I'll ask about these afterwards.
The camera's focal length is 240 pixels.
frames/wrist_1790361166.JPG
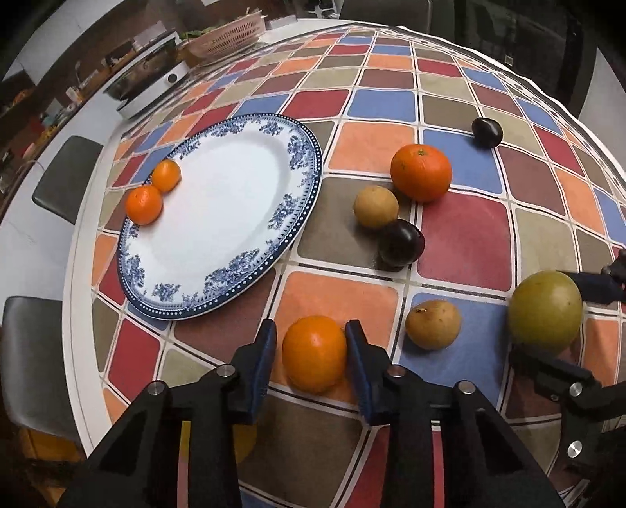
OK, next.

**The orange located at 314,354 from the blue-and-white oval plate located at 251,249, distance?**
8.0cm.

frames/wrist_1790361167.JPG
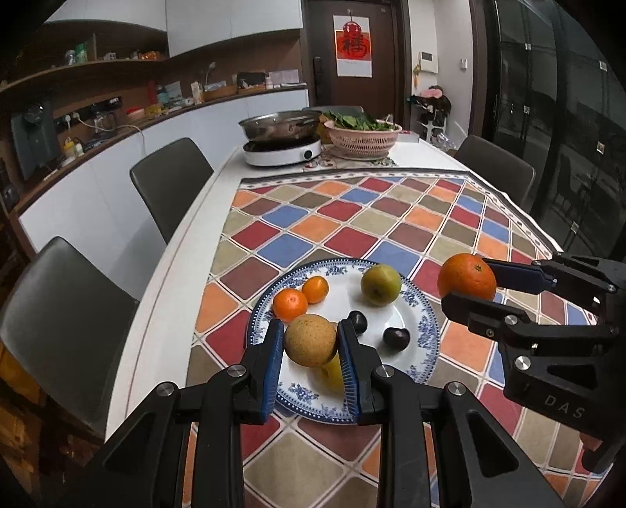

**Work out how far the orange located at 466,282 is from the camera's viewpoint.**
11.2cm.

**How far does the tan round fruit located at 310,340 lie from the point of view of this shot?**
10.3cm.

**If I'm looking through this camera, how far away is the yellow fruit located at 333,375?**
19.1cm.

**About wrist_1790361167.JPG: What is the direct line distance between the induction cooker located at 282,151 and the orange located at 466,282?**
61.9cm.

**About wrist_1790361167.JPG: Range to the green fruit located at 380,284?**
26.1cm.

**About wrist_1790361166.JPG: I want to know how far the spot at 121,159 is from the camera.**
32.9cm.

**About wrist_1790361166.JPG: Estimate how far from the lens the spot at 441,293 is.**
12.1cm.

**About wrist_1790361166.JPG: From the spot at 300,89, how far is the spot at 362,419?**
33.7cm.

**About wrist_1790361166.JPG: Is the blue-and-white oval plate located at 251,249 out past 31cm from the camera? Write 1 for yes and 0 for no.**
0

